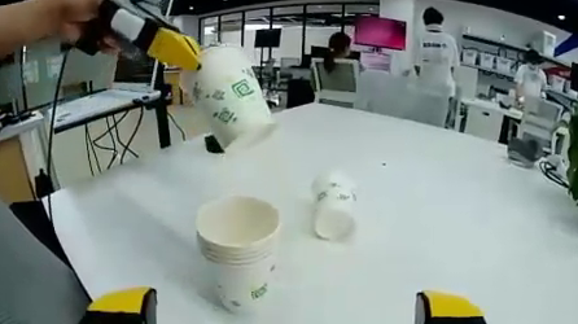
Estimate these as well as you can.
Hey, how wide's the cup at x=226, y=91 (inches)? That'd be about 2.1 inches.
Depth reading at the cup at x=226, y=91 (inches)? Its depth is about 8.6 inches.
